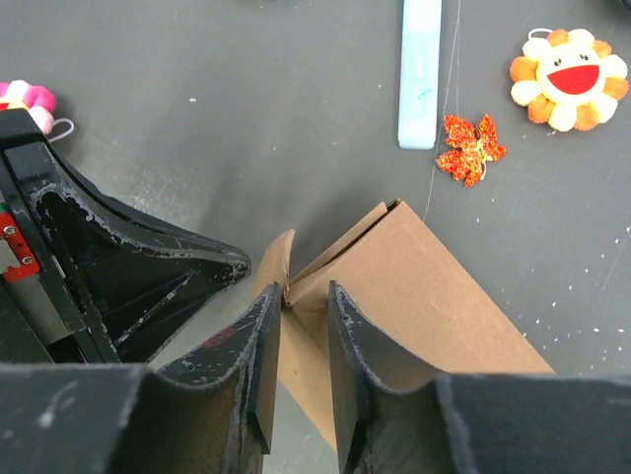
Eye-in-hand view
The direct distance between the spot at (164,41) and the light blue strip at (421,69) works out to 6.7 inches.
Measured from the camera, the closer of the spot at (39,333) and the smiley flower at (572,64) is the spot at (39,333).
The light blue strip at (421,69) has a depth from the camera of 9.4 inches.
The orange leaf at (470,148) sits 9.5 inches from the camera.
